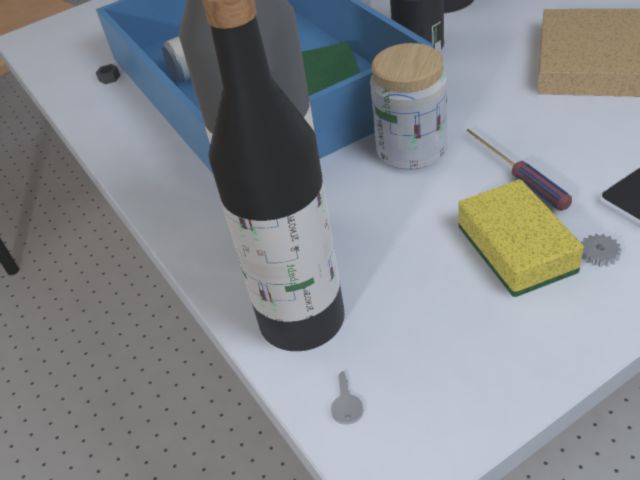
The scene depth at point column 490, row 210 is 0.65 m.
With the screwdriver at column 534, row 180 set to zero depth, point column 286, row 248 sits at -0.17 m.
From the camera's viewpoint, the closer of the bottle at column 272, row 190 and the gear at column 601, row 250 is the bottle.
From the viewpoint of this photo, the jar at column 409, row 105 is 0.70 m away.
